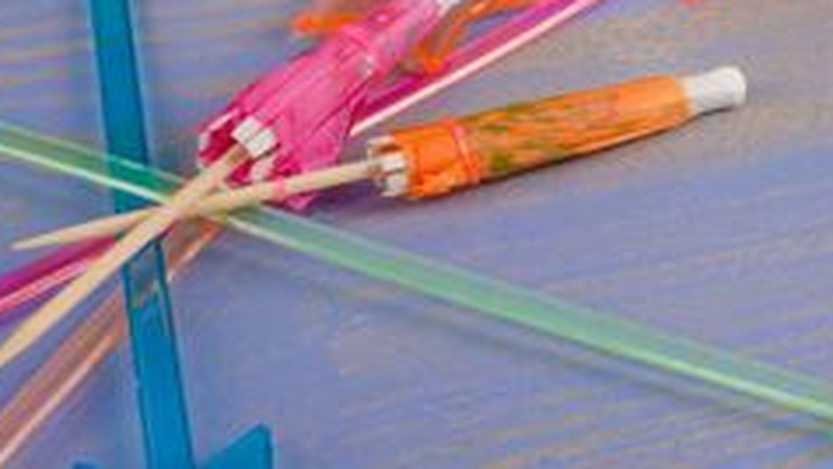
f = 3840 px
d(the umbrella toothpick stick at (477, 145), the pink paper cocktail umbrella at (271, 131)): 30 millimetres
the pink paper cocktail umbrella at (271, 131) camera depth: 553 millimetres
camera-to-umbrella toothpick stick at (477, 145) distance: 554 millimetres
pixel (474, 285) z-depth: 541 millimetres
pixel (474, 141) depth estimate: 555 millimetres
